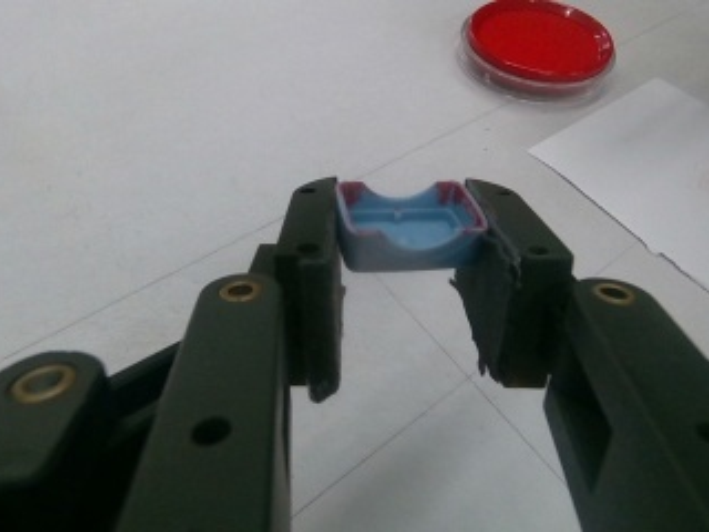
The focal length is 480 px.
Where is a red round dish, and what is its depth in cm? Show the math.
Pixel: (539, 38)
Endpoints: (468, 42), (612, 42)
Apparent size = 612 - 468 = 144 px
Real size ≈ 7.6 cm
Depth = focal length * real size / apparent size = 480 * 7.6 / 144 = 25.3 cm
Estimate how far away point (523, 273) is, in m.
0.080
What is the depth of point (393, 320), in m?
0.162
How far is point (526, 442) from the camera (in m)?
0.140
